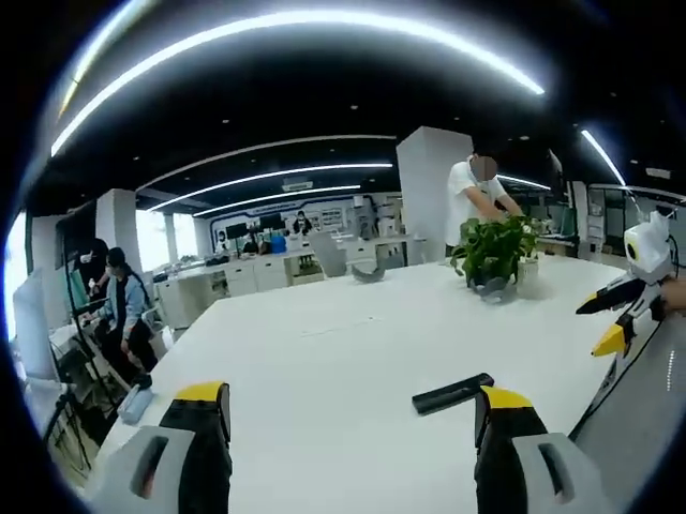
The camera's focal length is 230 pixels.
Operator: Between the spot at pixel (180, 347) and the spot at pixel (285, 375), which is further from where the shot was taken?
Robot: The spot at pixel (180, 347)
Operator: how far away is the spot at pixel (488, 125) from the camera in this shot
I need it in m.
Robot: 2.19 metres
Operator: Checking: how far is the spot at pixel (518, 127) from my camera right now in m?
Robot: 2.02 metres
Operator: Distance from camera: which is greater, the spot at pixel (294, 174) or the spot at pixel (492, 108)?
Robot: The spot at pixel (294, 174)
